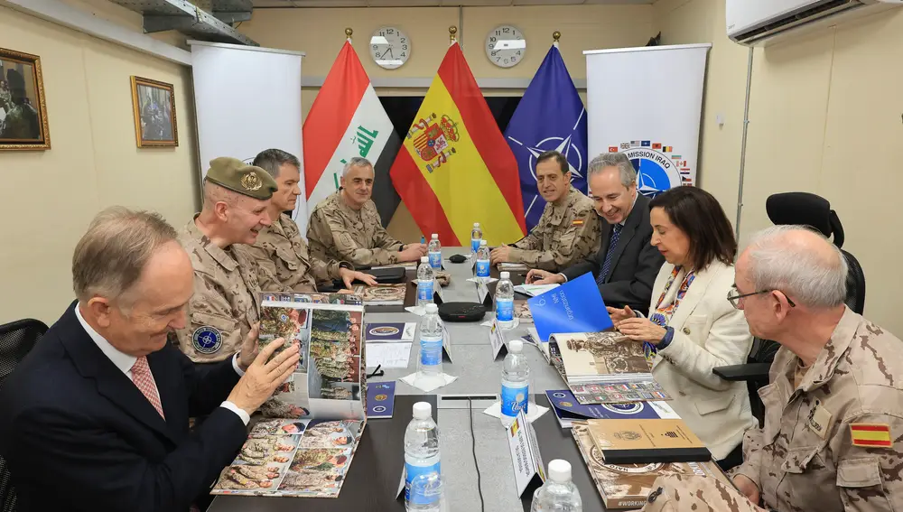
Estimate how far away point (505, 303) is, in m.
2.270
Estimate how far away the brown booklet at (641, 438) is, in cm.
126.9
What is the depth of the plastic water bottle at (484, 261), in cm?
299.0
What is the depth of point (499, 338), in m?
1.956
